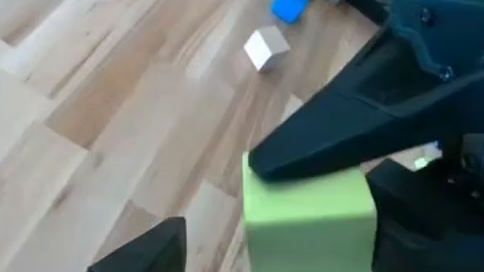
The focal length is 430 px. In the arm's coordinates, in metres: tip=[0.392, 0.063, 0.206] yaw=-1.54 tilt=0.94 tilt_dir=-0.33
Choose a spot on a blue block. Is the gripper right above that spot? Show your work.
Blue block: pixel (291, 0)
Going straight down, the gripper lands at: (285, 240)
Gap right in the picture ~ 0.138 m
Gap up in the picture ~ 0.367 m
Picture right, in the arm's axes = (cos(yaw), sin(yaw)) = (cos(-1.54), sin(-1.54)) = (0.031, -1.000)
Picture up, in the arm's axes = (-sin(yaw), cos(yaw)) = (1.000, 0.031)
Move = gap right * picture right + gap up * picture up = 0.138 * (0.031, -1.000) + 0.367 * (1.000, 0.031) = (0.371, -0.127) m
Target = tip + move = (0.392, 0.063) + (0.371, -0.127) = (0.763, -0.064) m
Length of the move = sqrt(0.371**2 + (-0.127)**2) = 0.392 m
Lined up (within 0.02 m)? 0.392 >= 0.02, so no
